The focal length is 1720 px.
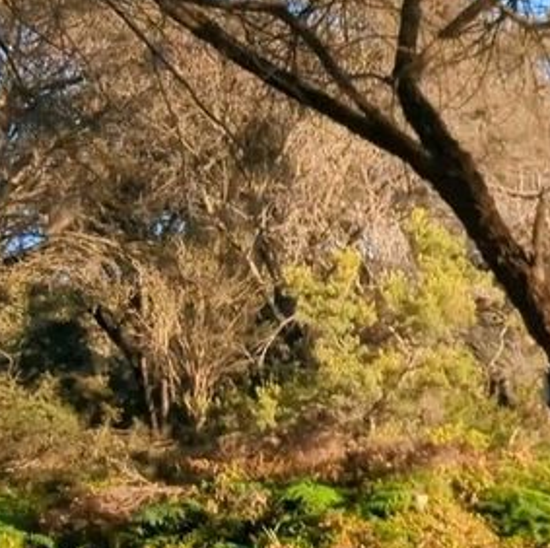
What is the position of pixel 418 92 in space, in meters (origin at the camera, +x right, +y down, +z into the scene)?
(0.58, -0.73, 6.89)

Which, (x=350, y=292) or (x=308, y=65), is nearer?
(x=308, y=65)

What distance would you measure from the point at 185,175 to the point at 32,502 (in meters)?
5.57

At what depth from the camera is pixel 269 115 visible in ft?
34.9

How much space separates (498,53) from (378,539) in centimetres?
1405

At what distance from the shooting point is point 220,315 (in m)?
30.4

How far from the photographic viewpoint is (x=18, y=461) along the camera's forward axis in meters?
30.2

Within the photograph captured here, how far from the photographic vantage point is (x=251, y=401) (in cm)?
2818

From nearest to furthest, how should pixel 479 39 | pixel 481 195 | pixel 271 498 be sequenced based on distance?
pixel 481 195 → pixel 479 39 → pixel 271 498

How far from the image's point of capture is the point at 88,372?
37.1 meters

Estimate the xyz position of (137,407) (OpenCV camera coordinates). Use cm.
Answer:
(-274, 264, 3424)

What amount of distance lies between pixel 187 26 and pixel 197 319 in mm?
23915

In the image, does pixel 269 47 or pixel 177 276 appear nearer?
pixel 269 47

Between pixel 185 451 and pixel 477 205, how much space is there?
71.4ft

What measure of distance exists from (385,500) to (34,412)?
34.0 ft

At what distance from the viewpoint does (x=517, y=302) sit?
6.59 metres

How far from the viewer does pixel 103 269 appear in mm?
31101

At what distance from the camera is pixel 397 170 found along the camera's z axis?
25908 millimetres

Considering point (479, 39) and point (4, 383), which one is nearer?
point (479, 39)

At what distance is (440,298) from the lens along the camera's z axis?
88.1 ft

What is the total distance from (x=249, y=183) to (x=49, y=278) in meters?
22.9

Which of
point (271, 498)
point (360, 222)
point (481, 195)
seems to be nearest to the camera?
point (481, 195)

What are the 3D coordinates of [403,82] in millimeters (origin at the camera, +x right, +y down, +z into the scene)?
(513, -764, 6885)
